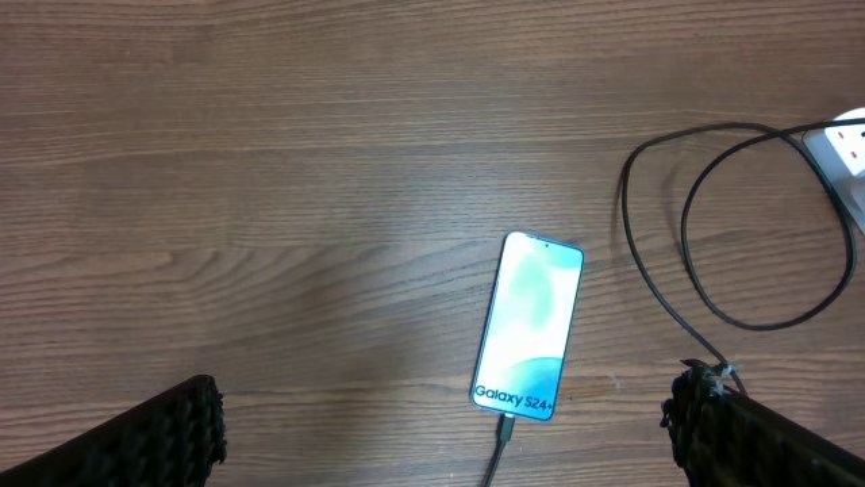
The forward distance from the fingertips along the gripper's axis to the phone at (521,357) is 23.5 cm.
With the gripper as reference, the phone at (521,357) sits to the right.
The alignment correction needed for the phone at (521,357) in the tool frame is 7.7 cm right and 18.9 cm down.
